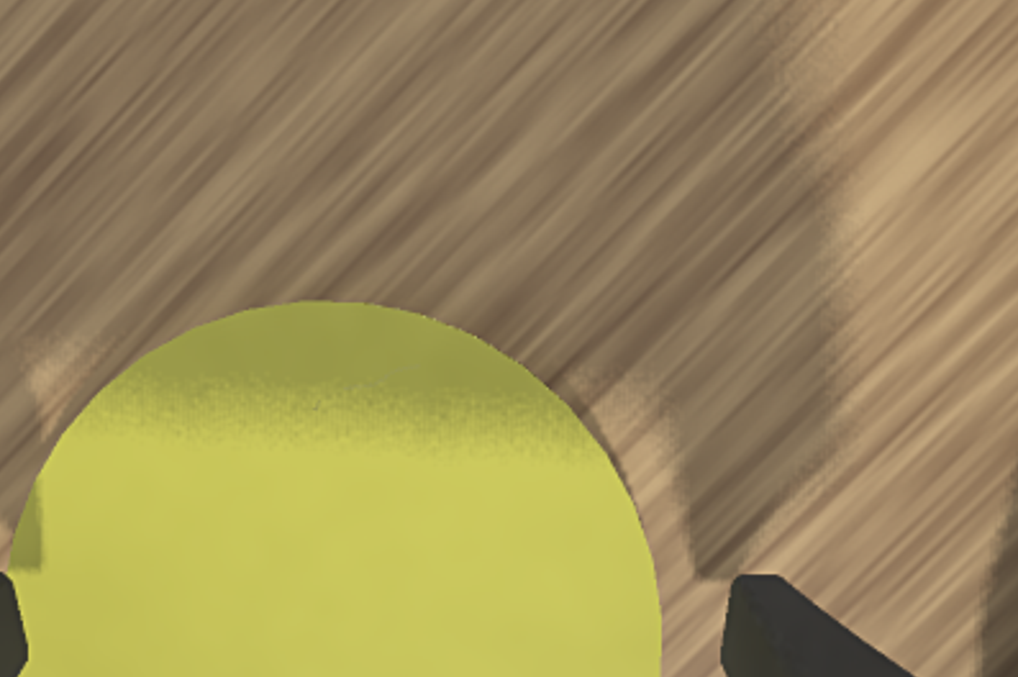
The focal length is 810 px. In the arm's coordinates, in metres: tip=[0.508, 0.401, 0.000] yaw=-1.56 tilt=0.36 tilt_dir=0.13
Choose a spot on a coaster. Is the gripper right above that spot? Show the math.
Coaster: pixel (334, 624)
Going straight down, the gripper lands at: (381, 592)
Gap right in the image ≈ -0.007 m
Gap up in the image ≈ -0.004 m
Image right, in the arm's axes = (cos(yaw), sin(yaw)) = (cos(-1.56), sin(-1.56)) = (0.011, -1.000)
Image up, in the arm's axes = (-sin(yaw), cos(yaw)) = (1.000, 0.011)
Move = gap right × image right + gap up × image up = -0.007 × (0.011, -1.000) + (-0.004) × (1.000, 0.011) = (-0.004, 0.007) m
Target = tip + move = (0.508, 0.401) + (-0.004, 0.007) = (0.504, 0.408) m
Length of the move = √((-0.004)² + 0.007²) = 0.008 m
Lined up (within 0.02 m)? 0.008 < 0.02, so yes
